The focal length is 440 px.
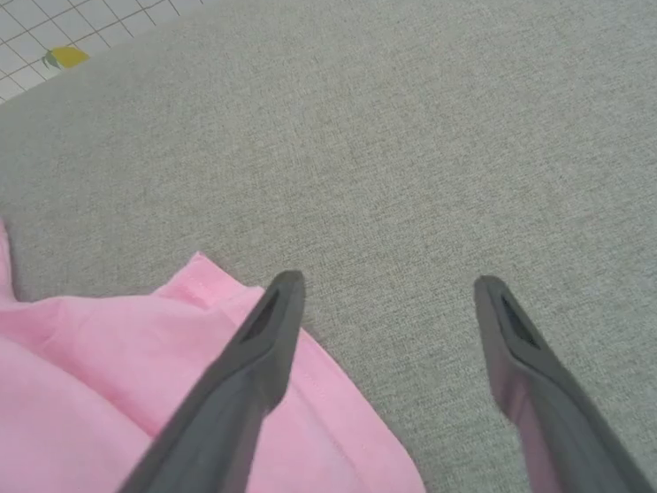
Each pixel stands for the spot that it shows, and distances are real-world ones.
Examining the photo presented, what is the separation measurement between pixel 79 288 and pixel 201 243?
2.70 inches

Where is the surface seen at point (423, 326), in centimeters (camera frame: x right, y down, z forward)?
(3.8, 3.1, 16.9)

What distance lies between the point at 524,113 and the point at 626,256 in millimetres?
82

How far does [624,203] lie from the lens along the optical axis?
0.544 ft

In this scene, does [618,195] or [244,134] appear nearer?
[618,195]

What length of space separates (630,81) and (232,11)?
27.9 cm

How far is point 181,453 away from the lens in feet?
0.218

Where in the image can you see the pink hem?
(28, 389)

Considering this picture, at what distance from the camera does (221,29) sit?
1.065ft

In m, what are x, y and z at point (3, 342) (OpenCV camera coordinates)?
(-0.130, 0.039, 0.186)

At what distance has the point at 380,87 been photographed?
236 millimetres

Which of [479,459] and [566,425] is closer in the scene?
[566,425]

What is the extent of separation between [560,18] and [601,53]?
0.117 ft

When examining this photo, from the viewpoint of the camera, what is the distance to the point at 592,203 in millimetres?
170

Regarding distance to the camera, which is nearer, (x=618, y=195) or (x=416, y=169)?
(x=618, y=195)

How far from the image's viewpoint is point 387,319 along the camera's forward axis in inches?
6.86

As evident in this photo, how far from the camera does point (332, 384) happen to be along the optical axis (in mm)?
167

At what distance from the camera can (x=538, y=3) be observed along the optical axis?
232 mm
